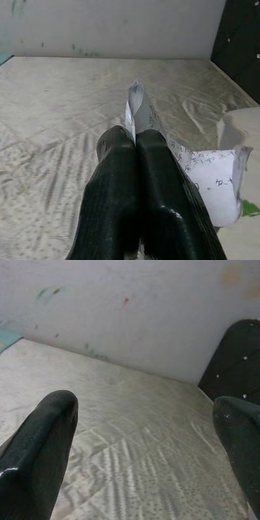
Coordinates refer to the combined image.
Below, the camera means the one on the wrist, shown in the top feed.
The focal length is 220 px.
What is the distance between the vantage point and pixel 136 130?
99mm

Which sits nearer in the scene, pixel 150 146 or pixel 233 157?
pixel 150 146

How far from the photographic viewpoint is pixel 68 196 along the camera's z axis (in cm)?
52.3

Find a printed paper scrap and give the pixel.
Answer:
(202, 175)

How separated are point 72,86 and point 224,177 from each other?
3.039 ft

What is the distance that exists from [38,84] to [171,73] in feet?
2.129

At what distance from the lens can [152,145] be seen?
0.078 metres

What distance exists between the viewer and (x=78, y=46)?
49.18 inches

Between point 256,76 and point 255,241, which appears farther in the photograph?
point 256,76

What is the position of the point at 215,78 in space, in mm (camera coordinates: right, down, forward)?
(419, -251, 1101)

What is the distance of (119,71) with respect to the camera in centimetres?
112.3

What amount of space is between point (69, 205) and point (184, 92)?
0.697 meters

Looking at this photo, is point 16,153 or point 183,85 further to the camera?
point 183,85

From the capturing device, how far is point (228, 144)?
2.002ft

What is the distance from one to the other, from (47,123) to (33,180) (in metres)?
0.250

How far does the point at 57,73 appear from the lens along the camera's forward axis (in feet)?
3.489

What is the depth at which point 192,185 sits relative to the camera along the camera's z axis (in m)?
0.070

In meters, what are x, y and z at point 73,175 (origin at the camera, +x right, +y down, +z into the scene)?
(-0.149, 0.122, 0.575)
